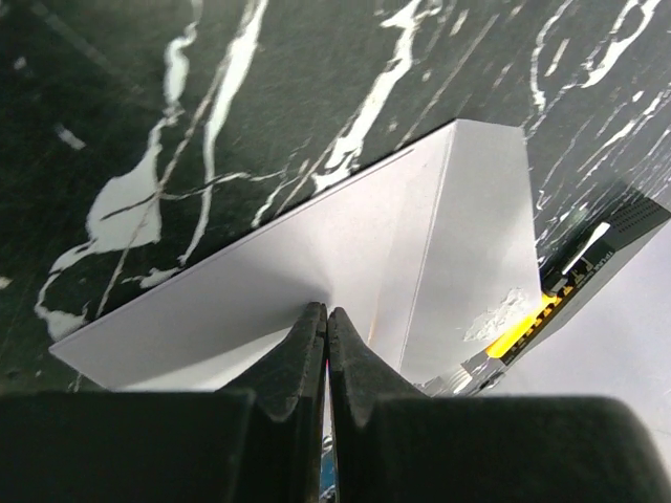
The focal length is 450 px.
estimated depth of the envelope at pixel column 243, row 283 - 114mm
spatial distance the envelope at pixel column 243, row 283 to the marbled table at pixel column 53, row 126 - 59mm
Euclidean distance the spot at pixel column 373, row 162 to the spot at pixel column 226, row 152 - 43mm
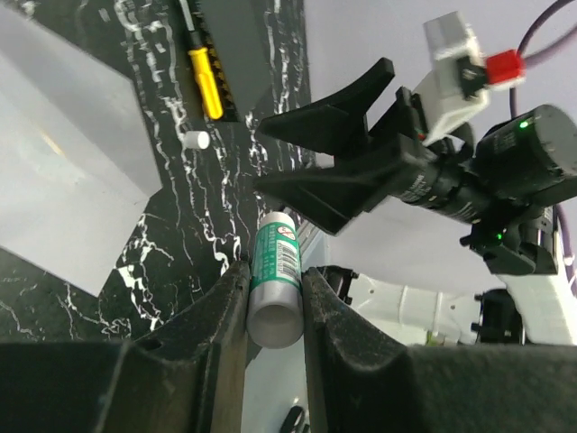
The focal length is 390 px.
estimated depth of the green-and-white glue stick at pixel column 276, row 271 - 137mm
spatial distance the spot at pixel column 291, row 148 to the green-and-white glue stick at pixel column 276, row 271 - 603mm
Euclidean distance the spot at pixel column 288, row 198 to the spot at pixel column 564, row 291 - 340mm
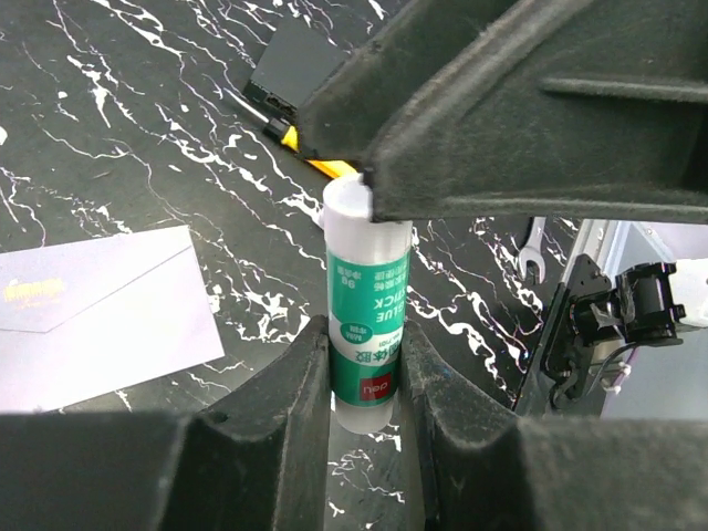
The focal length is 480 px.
estimated depth of the spot at pixel column 128, row 186 - 380mm
spatial distance the green-and-white glue stick at pixel column 366, row 315 to the spot at pixel column 243, row 388 - 33mm
Euclidean distance the spot at pixel column 397, row 56 to the spot at pixel column 503, row 166 - 48mm
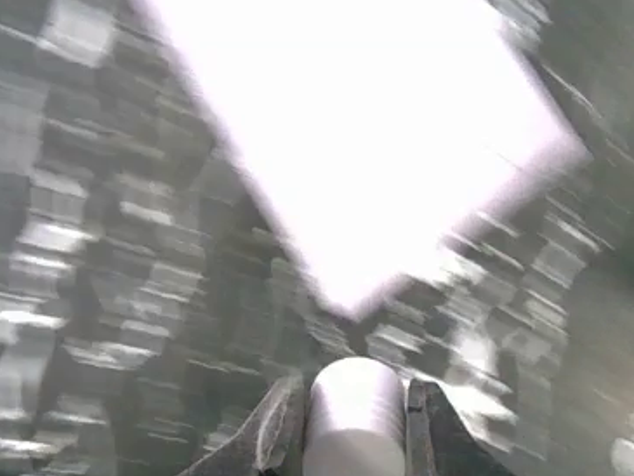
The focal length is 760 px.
estimated depth of the small white cylinder at pixel column 355, row 435 - 124mm
spatial distance the small white cylinder at pixel column 355, row 435 to the spot at pixel column 443, row 247 - 151mm
Euclidean distance the spot at pixel column 410, row 125 to the spot at pixel column 183, row 33 - 112mm
